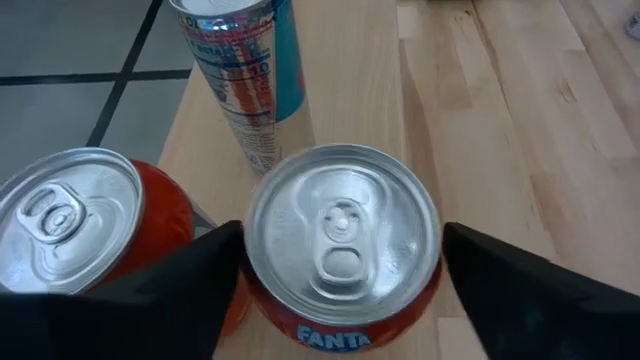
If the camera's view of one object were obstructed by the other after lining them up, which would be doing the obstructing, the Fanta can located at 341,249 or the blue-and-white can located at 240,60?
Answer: the Fanta can
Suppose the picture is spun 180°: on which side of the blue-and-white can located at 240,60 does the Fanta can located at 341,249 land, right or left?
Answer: left
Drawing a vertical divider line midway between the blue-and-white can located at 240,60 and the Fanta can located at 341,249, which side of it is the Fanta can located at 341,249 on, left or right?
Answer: right
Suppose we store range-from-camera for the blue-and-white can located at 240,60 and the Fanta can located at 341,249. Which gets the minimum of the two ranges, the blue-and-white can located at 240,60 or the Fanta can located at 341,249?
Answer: the Fanta can
